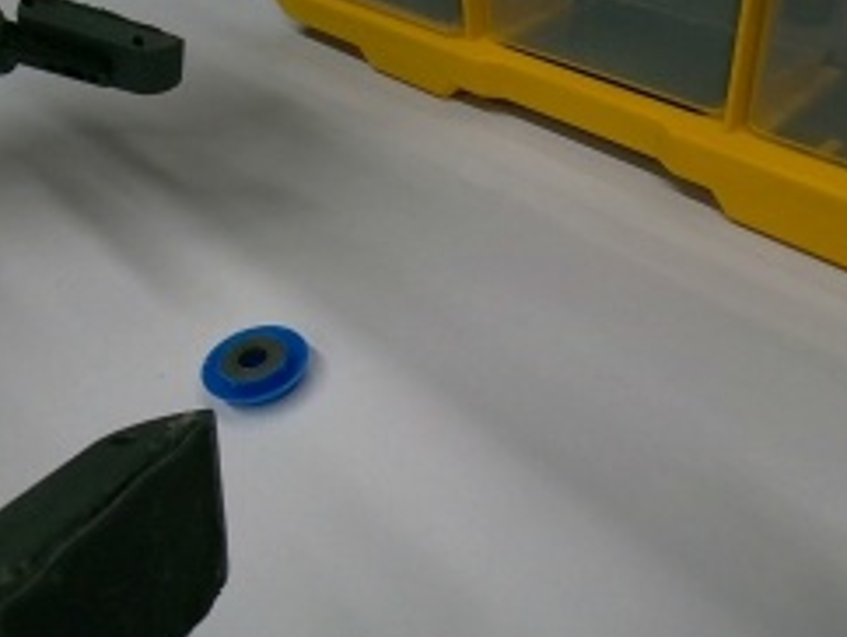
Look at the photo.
- Moving the blue disc away from the photo's centre by pulling: which side is the puller on, left or right?
- left
- If each half of the frame held a separate inventory, which half's inventory, left or right, would be missing the blue disc?
- right
